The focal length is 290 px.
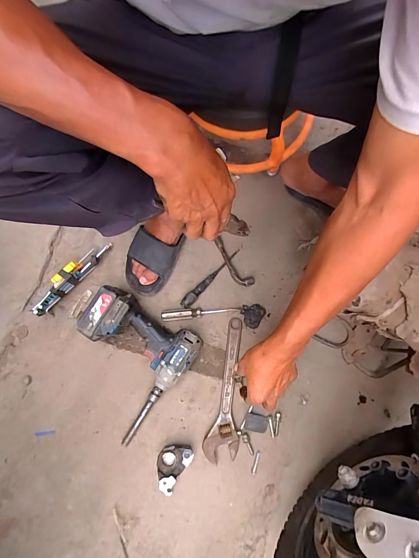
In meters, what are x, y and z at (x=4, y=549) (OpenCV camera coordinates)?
(-0.392, 0.520, 0.558)

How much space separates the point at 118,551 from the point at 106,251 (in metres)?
0.607

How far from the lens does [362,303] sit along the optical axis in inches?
16.60

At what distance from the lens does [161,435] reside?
0.599 meters

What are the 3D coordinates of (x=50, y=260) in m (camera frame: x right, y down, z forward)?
(-0.383, -0.044, 0.700)

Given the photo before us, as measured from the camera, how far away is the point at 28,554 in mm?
555

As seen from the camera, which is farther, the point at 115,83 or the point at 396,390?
the point at 396,390

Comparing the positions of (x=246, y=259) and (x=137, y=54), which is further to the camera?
(x=246, y=259)

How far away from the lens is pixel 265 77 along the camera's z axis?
408 millimetres

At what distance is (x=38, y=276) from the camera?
686 millimetres

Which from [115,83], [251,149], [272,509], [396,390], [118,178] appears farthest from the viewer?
[251,149]

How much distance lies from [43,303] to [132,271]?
19.9 centimetres

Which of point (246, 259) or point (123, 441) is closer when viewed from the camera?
point (123, 441)

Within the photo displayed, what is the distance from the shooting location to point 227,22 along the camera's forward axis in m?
0.330

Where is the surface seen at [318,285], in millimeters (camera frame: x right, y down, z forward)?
(131, 8, 350)

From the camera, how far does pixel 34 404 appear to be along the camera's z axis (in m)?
0.623

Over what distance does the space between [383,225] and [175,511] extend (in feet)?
2.036

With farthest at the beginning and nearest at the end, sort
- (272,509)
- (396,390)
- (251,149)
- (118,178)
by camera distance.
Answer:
1. (251,149)
2. (396,390)
3. (272,509)
4. (118,178)

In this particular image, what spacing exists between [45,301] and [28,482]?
364 millimetres

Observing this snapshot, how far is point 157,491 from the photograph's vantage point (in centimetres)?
57.3

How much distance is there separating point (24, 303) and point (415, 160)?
29.53 inches

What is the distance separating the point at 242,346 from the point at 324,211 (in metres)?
0.377

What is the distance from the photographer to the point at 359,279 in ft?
1.069
